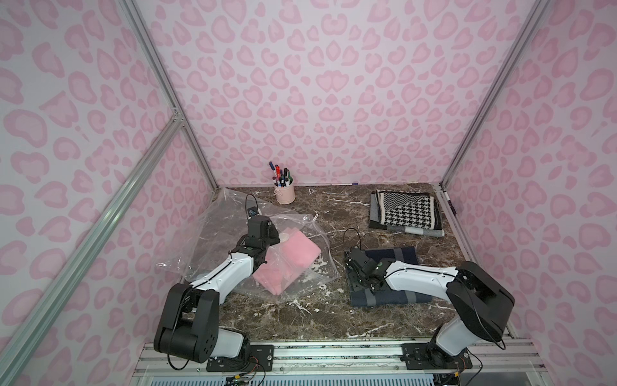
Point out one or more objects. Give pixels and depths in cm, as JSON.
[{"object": "houndstooth black white blanket", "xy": [397, 208], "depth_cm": 106.3}, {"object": "zigzag patterned folded blanket", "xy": [385, 198], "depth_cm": 108.9}, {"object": "grey black checked blanket", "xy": [438, 231], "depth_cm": 102.2}, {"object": "blue capped pen", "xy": [271, 164], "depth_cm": 108.6}]
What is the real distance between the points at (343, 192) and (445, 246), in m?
0.509
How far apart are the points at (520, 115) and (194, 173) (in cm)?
129.8
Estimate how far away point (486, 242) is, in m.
0.996
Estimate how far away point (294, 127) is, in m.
1.036
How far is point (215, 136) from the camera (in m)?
1.052
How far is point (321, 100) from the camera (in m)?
0.949
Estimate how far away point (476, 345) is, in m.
0.783
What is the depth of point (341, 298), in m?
0.872
